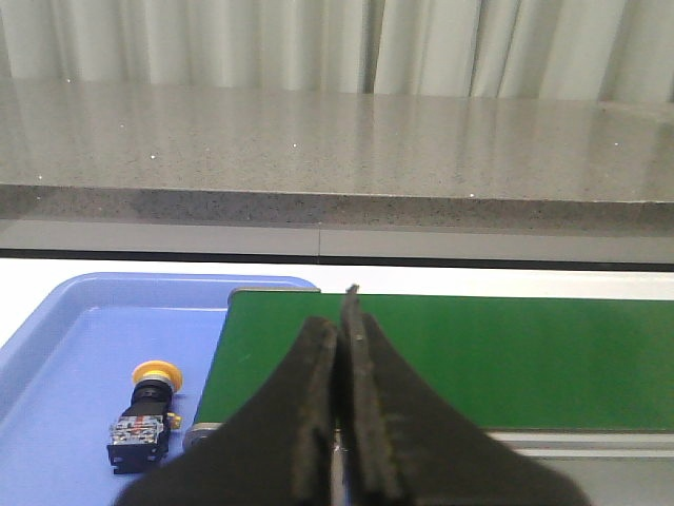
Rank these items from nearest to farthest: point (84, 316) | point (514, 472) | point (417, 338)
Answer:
point (514, 472), point (417, 338), point (84, 316)

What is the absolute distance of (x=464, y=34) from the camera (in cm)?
111.8

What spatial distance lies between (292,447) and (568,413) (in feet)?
1.058

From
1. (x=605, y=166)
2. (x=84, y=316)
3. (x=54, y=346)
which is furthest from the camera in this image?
(x=605, y=166)

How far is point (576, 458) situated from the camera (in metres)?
0.333

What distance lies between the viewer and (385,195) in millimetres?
604

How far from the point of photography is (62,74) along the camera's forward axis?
3.831ft

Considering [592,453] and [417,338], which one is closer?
[592,453]

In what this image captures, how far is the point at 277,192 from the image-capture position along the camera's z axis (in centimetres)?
59.9

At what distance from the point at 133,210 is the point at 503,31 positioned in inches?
34.81

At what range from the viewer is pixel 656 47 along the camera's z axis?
1.153m

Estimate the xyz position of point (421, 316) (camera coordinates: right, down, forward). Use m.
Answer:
(0.070, 0.072, 0.428)

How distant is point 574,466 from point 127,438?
296 mm

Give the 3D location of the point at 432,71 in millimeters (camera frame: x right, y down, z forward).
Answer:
(212, -355, 1163)

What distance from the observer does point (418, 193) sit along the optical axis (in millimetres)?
612

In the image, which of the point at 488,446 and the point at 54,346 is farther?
the point at 54,346

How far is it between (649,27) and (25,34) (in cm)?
134.5

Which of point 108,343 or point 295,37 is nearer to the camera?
point 108,343

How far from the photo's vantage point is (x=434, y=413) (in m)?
0.075

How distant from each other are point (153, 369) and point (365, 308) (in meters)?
0.177

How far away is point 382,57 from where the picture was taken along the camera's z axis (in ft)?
3.728

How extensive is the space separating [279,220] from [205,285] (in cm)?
12.5

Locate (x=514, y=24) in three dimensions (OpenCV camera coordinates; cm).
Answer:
(37.6, -43.6, 110.8)
